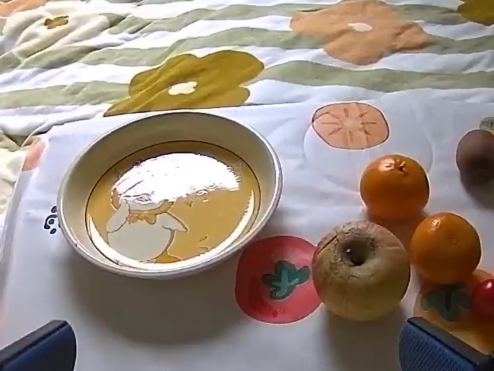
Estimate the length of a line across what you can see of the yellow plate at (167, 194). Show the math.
True size ≈ 19.7 cm
Opposite edges: (61, 216), (280, 172)
Apparent size = sqrt((280 - 61)^2 + (216 - 172)^2) = 223 px
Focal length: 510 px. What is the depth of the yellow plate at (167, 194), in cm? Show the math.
Distance from the camera = focal length * true size / apparent size = 510 * 19.7 / 223 = 45.1 cm
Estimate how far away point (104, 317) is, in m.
0.39
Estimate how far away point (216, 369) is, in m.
0.36
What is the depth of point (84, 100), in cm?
91.7
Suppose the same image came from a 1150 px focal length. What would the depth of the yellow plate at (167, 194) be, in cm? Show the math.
Distance from the camera = focal length * true size / apparent size = 1150 * 19.7 / 223 = 101.6 cm
